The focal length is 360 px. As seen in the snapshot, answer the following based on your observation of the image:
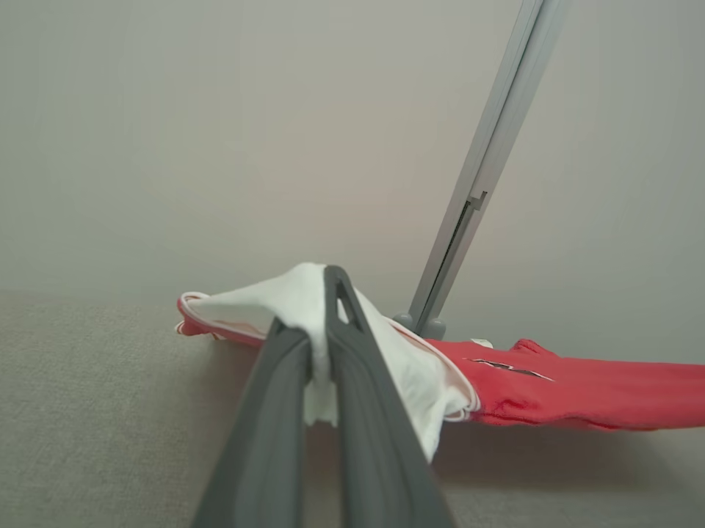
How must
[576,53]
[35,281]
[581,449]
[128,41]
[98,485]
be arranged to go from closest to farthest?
[98,485] < [581,449] < [128,41] < [576,53] < [35,281]

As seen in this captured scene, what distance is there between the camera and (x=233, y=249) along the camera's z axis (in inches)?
23.92

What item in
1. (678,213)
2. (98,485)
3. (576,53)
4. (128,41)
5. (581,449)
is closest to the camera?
(98,485)

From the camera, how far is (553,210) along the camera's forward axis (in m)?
0.650

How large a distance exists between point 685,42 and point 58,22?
0.926m

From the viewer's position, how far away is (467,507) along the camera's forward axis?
8.89 inches

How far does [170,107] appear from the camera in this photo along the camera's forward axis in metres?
0.498

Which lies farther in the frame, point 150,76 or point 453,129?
point 453,129

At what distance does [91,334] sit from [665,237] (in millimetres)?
928

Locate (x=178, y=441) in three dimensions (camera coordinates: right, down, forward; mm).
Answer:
(-108, 110, 215)

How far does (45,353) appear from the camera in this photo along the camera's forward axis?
0.251 meters

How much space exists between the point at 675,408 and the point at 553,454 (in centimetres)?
8.9

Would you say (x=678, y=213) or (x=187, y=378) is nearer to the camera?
(x=187, y=378)

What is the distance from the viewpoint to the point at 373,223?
0.618m

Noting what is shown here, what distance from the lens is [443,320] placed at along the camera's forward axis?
28.84 inches

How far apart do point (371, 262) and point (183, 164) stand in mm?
352

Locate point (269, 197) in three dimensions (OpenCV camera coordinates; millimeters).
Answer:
(-136, -109, 576)

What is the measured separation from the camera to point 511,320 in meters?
0.750

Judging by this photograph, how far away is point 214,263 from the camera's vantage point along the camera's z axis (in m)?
0.614

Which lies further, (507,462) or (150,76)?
(150,76)

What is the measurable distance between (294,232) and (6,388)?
17.10 inches

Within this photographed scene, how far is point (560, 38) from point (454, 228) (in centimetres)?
32.3

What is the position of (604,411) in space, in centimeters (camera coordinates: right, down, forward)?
(15.5, 9.2, 22.9)
